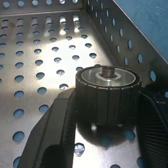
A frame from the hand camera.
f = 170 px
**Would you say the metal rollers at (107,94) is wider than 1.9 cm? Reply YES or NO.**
YES

